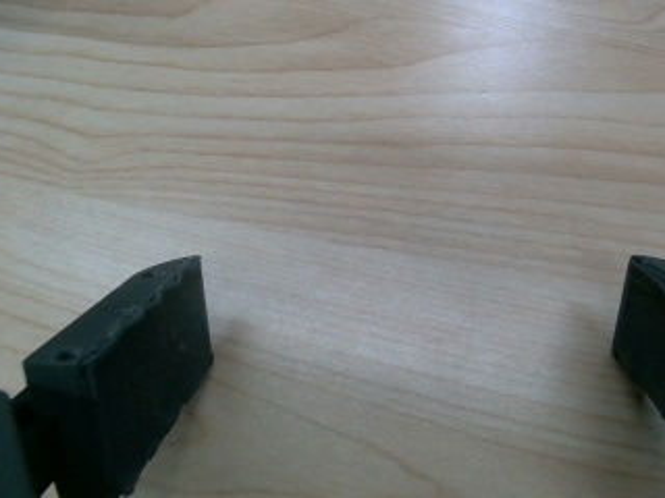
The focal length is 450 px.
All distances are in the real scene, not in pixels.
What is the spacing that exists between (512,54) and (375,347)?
0.336 feet

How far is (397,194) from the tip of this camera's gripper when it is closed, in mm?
21

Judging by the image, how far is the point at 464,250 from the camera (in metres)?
0.11

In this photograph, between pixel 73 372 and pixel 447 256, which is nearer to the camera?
pixel 73 372

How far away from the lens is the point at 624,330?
82mm

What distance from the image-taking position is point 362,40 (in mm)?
144

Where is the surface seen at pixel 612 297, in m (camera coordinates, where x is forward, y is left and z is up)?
(0.098, -0.064, -0.011)

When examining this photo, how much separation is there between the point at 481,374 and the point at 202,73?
0.12 m

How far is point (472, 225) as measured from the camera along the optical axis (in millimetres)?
110

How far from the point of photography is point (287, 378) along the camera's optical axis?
0.319 feet

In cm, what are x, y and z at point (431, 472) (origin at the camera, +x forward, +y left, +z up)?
(8.6, -1.9, -4.3)

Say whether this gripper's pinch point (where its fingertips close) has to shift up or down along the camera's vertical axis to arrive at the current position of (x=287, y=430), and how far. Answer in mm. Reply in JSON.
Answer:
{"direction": "down", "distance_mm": 30}

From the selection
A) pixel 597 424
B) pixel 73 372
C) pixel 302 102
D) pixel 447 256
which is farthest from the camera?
pixel 302 102

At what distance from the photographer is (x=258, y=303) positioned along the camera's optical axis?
10.6cm

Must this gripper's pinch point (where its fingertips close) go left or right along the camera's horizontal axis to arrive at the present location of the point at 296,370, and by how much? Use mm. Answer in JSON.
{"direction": "left", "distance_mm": 27}

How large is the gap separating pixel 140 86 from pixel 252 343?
0.09 metres

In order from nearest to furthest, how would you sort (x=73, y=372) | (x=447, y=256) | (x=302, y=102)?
(x=73, y=372)
(x=447, y=256)
(x=302, y=102)

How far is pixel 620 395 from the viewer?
0.291 feet

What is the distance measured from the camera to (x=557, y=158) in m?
0.12

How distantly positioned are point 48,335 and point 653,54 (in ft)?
0.60

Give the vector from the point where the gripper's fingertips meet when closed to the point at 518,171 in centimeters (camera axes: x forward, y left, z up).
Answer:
(0.5, -3.1, 2.7)

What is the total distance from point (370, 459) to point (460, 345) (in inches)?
1.18

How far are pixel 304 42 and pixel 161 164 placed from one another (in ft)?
0.20

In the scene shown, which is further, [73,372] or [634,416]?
[634,416]

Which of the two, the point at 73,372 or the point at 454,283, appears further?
the point at 454,283

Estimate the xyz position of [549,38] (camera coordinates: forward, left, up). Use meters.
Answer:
(0.138, -0.070, 0.068)

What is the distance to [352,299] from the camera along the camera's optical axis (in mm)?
104
